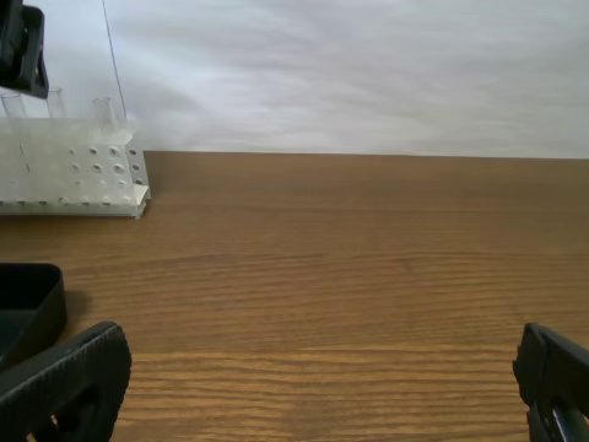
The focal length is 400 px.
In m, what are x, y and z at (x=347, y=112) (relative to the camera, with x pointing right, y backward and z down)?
(0.081, -0.597, -0.162)

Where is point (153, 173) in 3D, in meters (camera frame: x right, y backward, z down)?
(-0.188, -0.554, -0.064)

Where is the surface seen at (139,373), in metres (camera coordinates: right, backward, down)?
(-0.108, -0.287, 0.107)

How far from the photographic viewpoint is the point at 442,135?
24.42 inches

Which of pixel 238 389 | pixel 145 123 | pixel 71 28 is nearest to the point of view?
pixel 238 389

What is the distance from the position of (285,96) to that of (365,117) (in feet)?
0.405

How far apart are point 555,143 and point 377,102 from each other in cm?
31.6

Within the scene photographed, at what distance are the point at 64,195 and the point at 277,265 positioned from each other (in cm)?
24.8

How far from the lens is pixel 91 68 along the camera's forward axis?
55.5 centimetres

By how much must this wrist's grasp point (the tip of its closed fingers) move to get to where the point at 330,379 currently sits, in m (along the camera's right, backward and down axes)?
(0.019, -0.188, 0.084)

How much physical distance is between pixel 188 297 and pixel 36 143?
0.229 meters

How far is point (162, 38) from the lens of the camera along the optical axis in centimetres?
53.7

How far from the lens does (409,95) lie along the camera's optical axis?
583 mm

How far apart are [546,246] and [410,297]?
19.7 cm

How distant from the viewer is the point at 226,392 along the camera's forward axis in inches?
10.87

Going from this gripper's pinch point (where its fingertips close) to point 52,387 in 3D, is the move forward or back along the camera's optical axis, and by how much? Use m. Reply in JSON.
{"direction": "back", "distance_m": 0.021}

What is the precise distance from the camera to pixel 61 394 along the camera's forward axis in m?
0.078

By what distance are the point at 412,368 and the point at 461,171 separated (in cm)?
39.2

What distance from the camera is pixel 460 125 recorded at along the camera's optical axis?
61.2 centimetres

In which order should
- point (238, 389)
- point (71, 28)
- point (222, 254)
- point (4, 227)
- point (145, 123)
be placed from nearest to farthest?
1. point (238, 389)
2. point (222, 254)
3. point (4, 227)
4. point (71, 28)
5. point (145, 123)

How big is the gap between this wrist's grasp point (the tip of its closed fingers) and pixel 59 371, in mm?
55

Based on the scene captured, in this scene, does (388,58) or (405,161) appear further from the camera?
(405,161)

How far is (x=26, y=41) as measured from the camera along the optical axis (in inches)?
12.04

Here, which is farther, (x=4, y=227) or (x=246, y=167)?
(x=246, y=167)

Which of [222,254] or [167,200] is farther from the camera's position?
[167,200]

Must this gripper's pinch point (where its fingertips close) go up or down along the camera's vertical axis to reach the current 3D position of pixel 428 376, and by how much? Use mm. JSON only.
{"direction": "down", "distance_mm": 85}

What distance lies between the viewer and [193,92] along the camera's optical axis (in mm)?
575
